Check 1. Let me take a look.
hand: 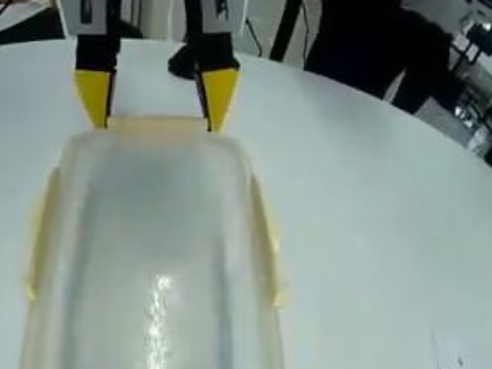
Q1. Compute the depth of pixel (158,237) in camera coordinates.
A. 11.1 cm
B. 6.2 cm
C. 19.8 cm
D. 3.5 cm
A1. C

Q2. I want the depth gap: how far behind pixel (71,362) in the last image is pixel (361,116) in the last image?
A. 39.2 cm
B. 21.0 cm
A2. A

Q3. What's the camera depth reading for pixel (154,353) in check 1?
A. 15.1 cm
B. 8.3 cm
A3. A

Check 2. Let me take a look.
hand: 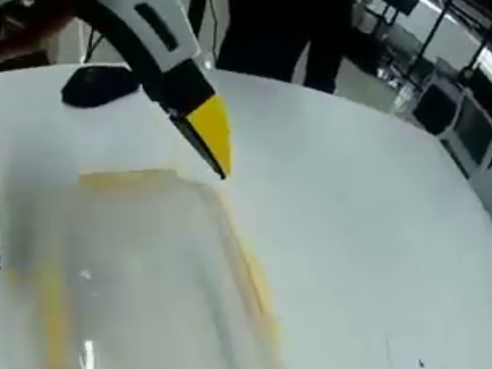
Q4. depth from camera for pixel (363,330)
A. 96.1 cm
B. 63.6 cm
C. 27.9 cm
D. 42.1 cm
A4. C

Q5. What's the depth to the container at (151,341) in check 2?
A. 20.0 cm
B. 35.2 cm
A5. A

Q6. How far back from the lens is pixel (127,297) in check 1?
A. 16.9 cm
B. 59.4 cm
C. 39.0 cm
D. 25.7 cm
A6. A

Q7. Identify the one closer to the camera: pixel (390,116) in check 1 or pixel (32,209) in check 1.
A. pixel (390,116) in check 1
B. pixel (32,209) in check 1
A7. B

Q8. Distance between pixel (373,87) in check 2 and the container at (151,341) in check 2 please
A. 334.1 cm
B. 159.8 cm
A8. A

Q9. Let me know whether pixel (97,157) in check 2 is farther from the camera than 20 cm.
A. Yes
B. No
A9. A

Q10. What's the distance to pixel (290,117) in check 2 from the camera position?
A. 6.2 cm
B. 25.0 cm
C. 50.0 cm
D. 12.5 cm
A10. C

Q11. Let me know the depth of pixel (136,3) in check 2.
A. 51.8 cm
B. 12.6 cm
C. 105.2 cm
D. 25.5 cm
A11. B

